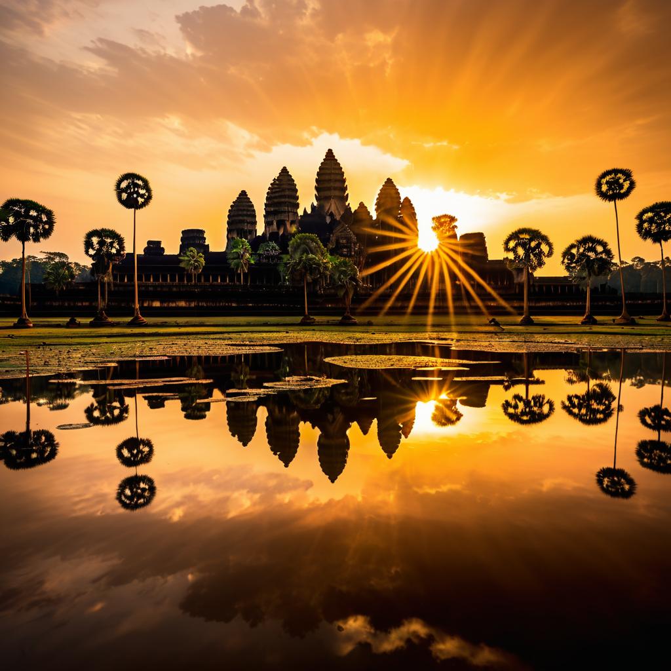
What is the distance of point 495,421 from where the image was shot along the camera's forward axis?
30.6ft

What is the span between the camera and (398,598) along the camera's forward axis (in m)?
3.73

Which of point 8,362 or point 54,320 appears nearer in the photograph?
point 8,362

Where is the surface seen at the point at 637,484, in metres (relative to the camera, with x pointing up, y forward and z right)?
(-1.70, 6.04, 3.44)

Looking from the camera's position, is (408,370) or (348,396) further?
(408,370)

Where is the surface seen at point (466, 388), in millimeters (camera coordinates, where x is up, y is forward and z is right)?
(-1289, 12953, 3195)

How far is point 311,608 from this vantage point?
11.9 feet

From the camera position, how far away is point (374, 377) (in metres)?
14.9

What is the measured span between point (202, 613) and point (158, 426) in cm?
589

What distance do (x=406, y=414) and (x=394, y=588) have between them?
617 cm

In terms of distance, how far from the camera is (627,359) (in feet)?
64.4

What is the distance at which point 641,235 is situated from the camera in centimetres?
5766

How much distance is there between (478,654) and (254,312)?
5441 cm

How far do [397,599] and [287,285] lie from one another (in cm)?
6445

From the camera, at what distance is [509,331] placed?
3778 cm

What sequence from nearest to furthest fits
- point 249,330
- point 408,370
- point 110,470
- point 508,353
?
point 110,470 < point 408,370 < point 508,353 < point 249,330

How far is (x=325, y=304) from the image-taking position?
6031 cm

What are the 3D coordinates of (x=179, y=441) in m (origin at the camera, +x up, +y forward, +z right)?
(-1.61, 8.07, -2.37)

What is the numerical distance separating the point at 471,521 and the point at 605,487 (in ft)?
6.61

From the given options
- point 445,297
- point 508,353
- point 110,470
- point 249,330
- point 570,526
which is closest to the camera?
point 570,526

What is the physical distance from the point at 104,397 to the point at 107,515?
7.29 m

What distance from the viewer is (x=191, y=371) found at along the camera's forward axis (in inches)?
650
